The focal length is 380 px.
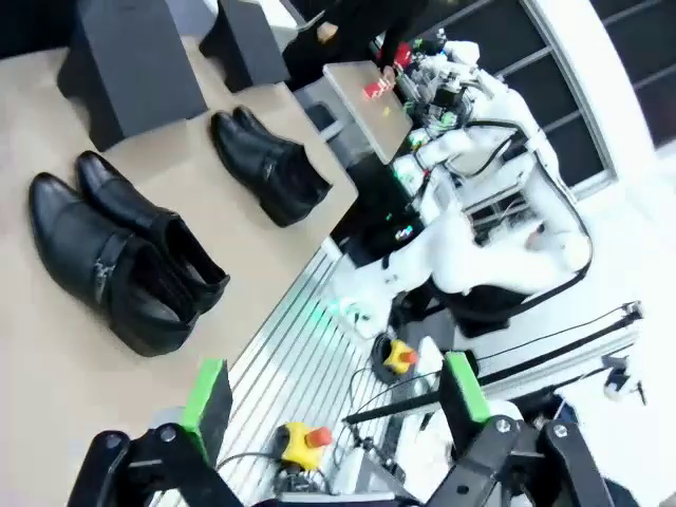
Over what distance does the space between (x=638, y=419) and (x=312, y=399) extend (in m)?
2.122

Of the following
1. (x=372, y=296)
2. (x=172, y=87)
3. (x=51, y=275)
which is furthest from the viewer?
(x=372, y=296)

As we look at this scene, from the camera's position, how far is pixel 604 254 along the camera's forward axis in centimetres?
290.8

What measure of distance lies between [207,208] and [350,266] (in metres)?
0.610

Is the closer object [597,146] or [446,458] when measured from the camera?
[446,458]

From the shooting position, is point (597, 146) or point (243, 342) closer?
point (243, 342)

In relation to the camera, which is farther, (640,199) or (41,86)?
(640,199)

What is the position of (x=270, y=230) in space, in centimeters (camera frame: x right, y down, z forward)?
(-12.9, -5.6, 73.6)

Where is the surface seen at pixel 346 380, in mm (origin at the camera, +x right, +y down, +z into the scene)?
(24, 314, 957)

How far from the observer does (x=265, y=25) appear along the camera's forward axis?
0.869 m

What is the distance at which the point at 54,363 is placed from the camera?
0.325 metres

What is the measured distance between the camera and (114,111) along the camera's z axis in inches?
17.15

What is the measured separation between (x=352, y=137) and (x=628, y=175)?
3048mm

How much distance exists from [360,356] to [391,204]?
1.161 metres

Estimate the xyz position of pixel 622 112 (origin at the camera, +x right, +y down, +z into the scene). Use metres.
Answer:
(2.941, -1.515, 2.957)

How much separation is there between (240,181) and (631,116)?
4145mm

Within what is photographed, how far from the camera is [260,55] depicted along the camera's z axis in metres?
0.825

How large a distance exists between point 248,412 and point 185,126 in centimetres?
55.3

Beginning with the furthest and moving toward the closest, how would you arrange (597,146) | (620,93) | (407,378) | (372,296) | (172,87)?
(597,146) > (620,93) > (407,378) > (372,296) > (172,87)

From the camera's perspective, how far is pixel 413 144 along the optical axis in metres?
2.327

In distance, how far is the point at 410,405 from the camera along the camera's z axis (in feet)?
2.424

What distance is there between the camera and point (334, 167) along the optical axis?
3.548 ft

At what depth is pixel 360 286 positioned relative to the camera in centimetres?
102.7
